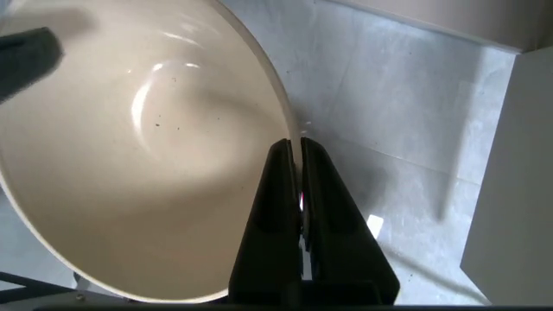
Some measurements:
1. Next: the point at (332, 18) or the point at (441, 225), which is closer to the camera?
point at (332, 18)
2. Next: the point at (492, 168) or the point at (321, 79), which is closer to the camera?
point at (492, 168)
3. Next: the point at (509, 160) or the point at (414, 295), which is closer to the camera?
point at (509, 160)
4. Tell me if the point at (401, 125) is beyond 40 cm from the camera. Reply YES or NO.
YES
